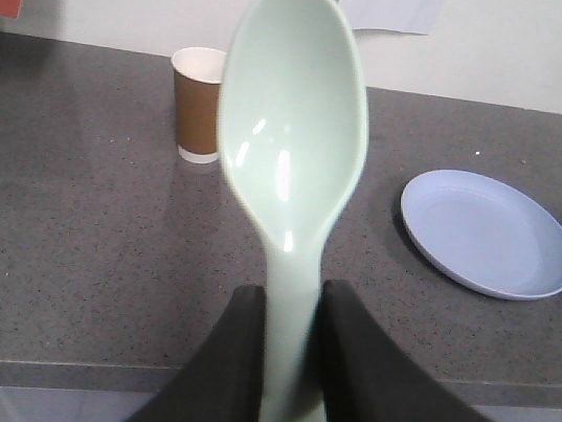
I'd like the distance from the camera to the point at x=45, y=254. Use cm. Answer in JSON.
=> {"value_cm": 53.8}
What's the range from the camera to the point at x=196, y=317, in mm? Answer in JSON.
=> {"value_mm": 514}
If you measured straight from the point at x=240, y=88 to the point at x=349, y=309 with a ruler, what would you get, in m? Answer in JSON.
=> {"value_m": 0.064}
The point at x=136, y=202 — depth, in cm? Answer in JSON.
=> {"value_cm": 61.7}
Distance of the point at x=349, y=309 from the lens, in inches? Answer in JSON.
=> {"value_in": 4.1}
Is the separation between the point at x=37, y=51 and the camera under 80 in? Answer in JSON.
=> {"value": true}
